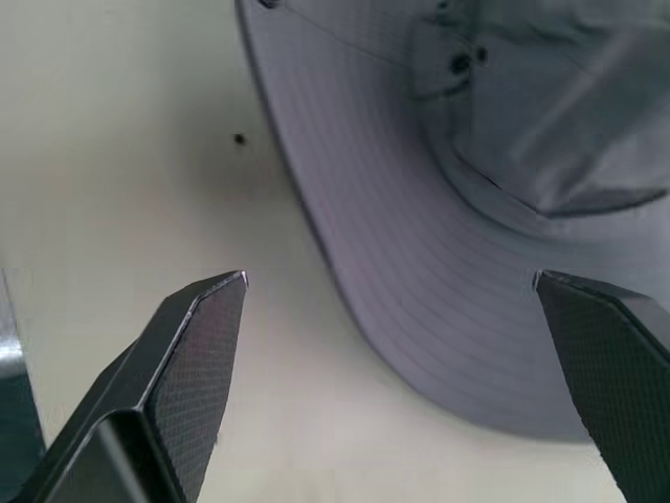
Query: In terms of distance from the camera, by what margin does the spot at [448, 288] exceed the spot at [196, 443]?
(1) 354 mm (2) 184 mm (3) 96 mm (4) 680 mm
Result: 3
Query: How much deeper does the spot at [552, 312] sit in the image than the spot at [166, 353]?
(1) 33 mm (2) 54 mm (3) 20 mm (4) 12 mm
Result: 1
Query: Could you estimate how far the spot at [160, 363] is from the camera?
(1) 61 mm (2) 116 mm
Result: 1
Query: Let me know the depth of the spot at [210, 339].
(1) 356 mm (2) 36 mm (3) 77 mm (4) 165 mm
Result: 3
Query: Compute the norm of the vector from the spot at [448, 288] to the spot at [166, 353].
(1) 125 mm (2) 231 mm
Result: 1
Query: Is the gap between the camera and the spot at [209, 309] smaller than 34 mm?
(1) No (2) Yes
Result: 1
